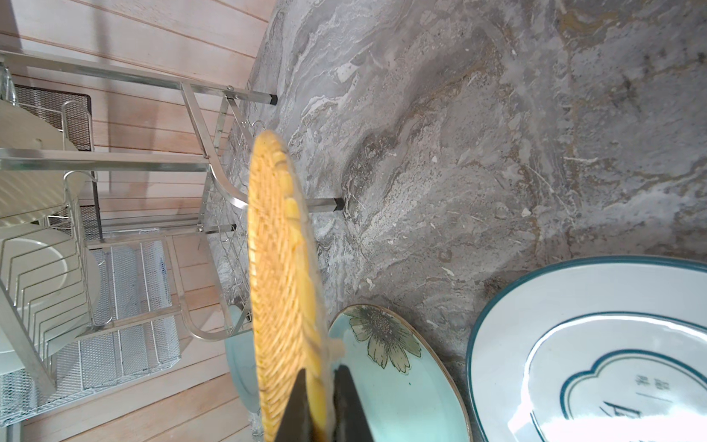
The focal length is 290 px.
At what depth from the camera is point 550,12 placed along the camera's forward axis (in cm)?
21.3

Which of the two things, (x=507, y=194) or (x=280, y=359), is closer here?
(x=280, y=359)

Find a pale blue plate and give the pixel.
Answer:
[396,394]

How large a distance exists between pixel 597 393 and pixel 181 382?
88.0 centimetres

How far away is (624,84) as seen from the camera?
0.191 m

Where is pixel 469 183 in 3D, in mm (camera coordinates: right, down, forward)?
(99, -31, 262)

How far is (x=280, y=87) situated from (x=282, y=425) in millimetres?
499

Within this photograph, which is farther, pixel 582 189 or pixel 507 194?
pixel 507 194

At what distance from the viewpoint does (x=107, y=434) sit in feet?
1.989

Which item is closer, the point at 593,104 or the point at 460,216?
the point at 593,104

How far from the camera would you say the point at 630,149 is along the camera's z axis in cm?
19.2

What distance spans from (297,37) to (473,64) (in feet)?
0.951

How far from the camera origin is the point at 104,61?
44.8cm

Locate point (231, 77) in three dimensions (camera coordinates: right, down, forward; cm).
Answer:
(-25.4, -27.6, 56.9)

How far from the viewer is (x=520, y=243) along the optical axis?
238 mm

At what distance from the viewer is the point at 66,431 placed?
1.864 ft

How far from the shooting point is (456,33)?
0.853ft

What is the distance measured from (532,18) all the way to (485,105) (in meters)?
0.058
